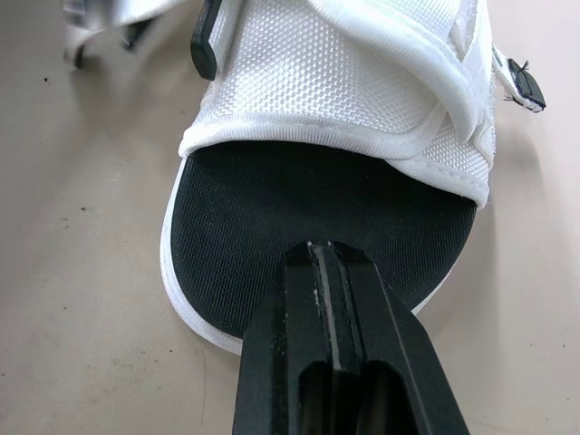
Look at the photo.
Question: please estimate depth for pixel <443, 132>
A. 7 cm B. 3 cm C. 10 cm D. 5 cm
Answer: C.

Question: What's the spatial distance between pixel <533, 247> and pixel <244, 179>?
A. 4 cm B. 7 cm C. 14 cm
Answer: C.

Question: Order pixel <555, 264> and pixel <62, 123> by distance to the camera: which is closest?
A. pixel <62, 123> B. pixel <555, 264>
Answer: A.

